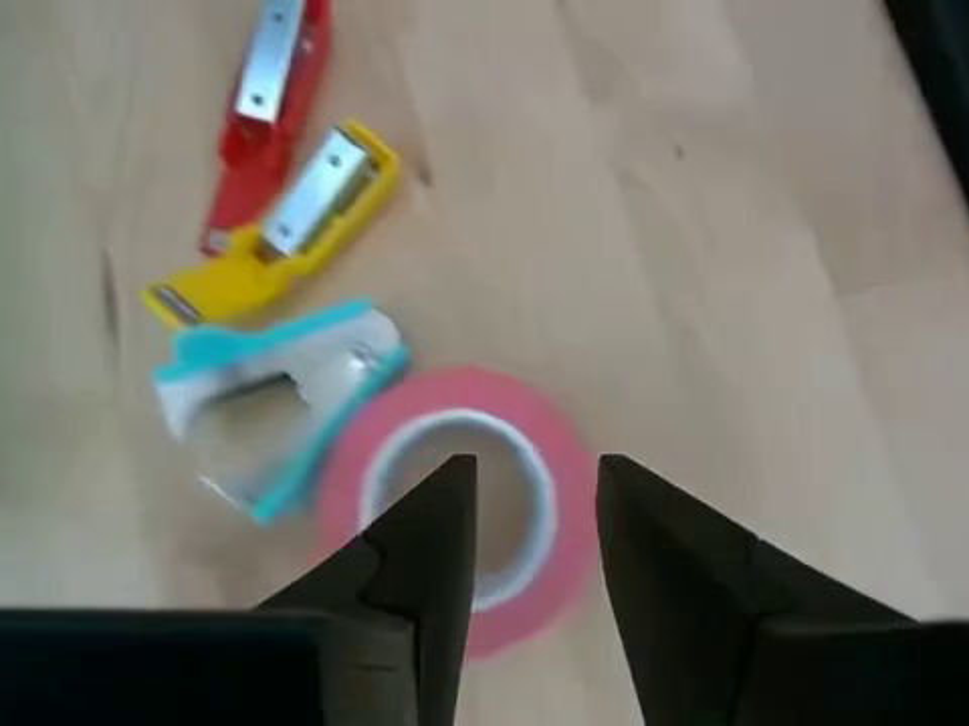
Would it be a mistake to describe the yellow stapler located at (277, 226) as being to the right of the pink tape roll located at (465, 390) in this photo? Yes.
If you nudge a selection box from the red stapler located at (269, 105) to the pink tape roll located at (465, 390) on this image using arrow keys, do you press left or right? Right.
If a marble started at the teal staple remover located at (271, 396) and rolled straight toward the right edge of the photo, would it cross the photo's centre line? Yes.
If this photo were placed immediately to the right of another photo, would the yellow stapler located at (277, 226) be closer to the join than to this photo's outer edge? Yes.
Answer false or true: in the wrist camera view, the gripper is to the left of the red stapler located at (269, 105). False.
